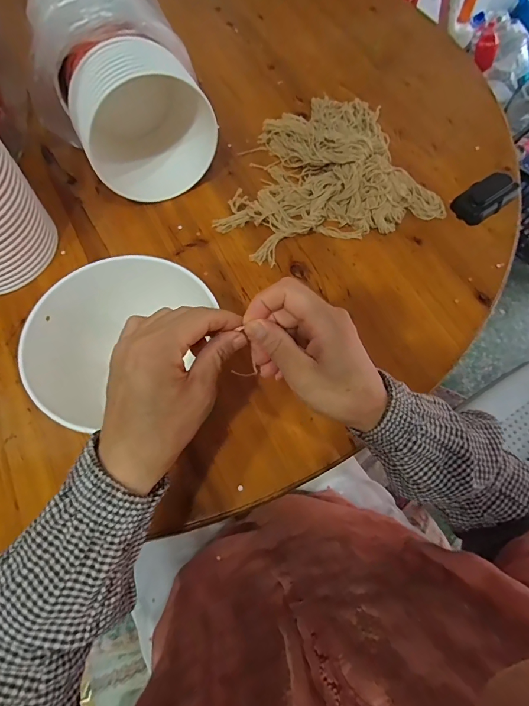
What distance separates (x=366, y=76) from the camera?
2.299ft

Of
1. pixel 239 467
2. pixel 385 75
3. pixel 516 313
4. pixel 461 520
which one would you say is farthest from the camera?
pixel 516 313

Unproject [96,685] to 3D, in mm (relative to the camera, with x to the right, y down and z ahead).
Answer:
(-221, 437, 495)

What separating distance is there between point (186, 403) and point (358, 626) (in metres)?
0.226

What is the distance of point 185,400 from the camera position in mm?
225

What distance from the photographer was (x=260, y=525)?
54.6cm

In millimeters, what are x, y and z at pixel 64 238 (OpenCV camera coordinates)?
(-275, -157, 523)

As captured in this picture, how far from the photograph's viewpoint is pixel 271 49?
2.364ft

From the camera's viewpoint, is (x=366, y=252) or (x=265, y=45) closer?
(x=366, y=252)

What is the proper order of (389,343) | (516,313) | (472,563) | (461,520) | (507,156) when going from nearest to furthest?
(472,563), (461,520), (389,343), (507,156), (516,313)

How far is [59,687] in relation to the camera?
0.756 ft

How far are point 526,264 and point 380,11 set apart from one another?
3.654 feet

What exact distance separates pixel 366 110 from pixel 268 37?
298 mm

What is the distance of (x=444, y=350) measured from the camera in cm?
46.9

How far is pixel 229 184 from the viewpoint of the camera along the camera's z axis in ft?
1.898

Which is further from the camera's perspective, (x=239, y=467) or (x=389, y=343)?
(x=389, y=343)

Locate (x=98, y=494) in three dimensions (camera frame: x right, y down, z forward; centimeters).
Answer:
(-9.3, 7.9, 21.2)

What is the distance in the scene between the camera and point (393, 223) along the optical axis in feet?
1.764

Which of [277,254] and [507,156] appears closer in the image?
[277,254]

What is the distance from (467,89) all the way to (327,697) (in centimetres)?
85.9

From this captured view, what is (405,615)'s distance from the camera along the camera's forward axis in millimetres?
281

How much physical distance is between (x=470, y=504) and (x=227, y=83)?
0.737 m

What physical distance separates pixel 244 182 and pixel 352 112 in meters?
0.213
